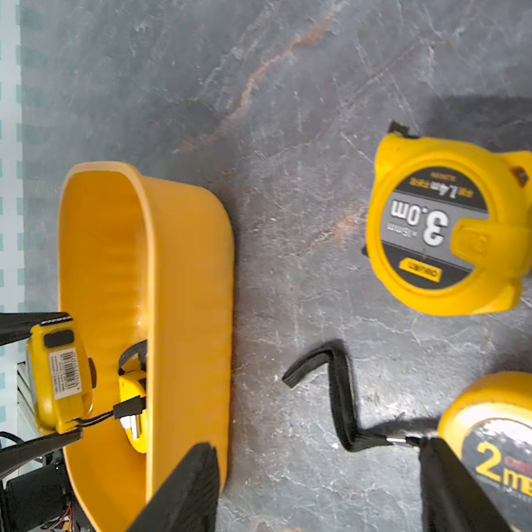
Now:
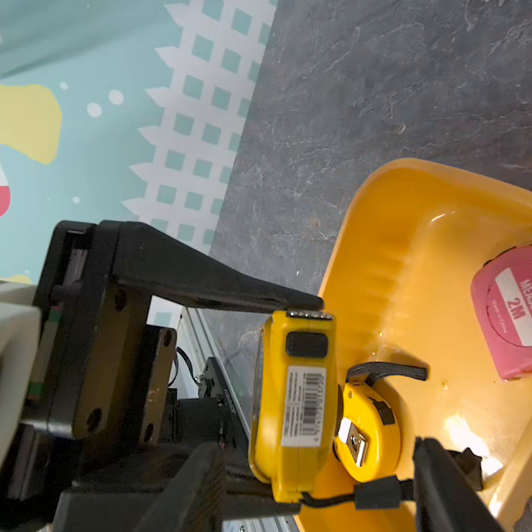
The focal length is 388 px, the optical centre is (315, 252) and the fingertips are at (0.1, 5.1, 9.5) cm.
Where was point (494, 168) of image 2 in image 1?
[167, 156]
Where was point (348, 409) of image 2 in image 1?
[123, 393]
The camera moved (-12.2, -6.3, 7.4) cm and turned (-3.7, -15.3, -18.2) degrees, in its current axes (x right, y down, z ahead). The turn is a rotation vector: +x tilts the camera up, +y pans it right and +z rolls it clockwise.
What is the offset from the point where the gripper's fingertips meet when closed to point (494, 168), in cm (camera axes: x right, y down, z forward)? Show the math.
Match in image 1: (167, 156)
Lens distortion: small
Without the rotation = (167, 156) rotated by (3.7, 15.3, 18.2) degrees = (313, 110)
Shift in x = 313 - 494 = -181 px
Pixels from centre = 313 - 315 = -2 px
Depth = (focal length · move right - pixels from centre · move ahead) / shift = (388 · (-12.2) - (-2) · 7.4) / (-181) = (-4733.6 - (-14.8)) / (-181) = -4718.8 / (-181) = 26.1 cm
Right of the camera ≈ 12.1 cm
Down from the camera ≈ -5.3 cm
Offset = (right, down, depth) - fingertips = (12.1, -5.3, 26.1) - (0.1, 5.1, 9.5) = (12.0, -10.4, 16.6) cm
Would the fingertips close on that exact spot? no
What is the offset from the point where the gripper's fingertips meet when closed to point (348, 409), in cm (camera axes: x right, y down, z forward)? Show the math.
Match in image 1: (123, 393)
Lens distortion: small
Without the rotation = (123, 393) rotated by (3.7, 15.3, 18.2) degrees = (214, 310)
Shift in x = 214 - 348 = -134 px
Pixels from centre = 214 - 315 = -101 px
Depth = (focal length · move right - pixels from centre · move ahead) / shift = (388 · (-12.2) - (-101) · 7.4) / (-134) = (-4733.6 - (-747.4)) / (-134) = -3986.2 / (-134) = 29.7 cm
Right of the camera ≈ 2.6 cm
Down from the camera ≈ 11.2 cm
Offset = (right, down, depth) - fingertips = (2.6, 11.2, 29.7) - (0.1, 5.1, 9.5) = (2.5, 6.1, 20.2) cm
Would the fingertips close on that exact spot? no
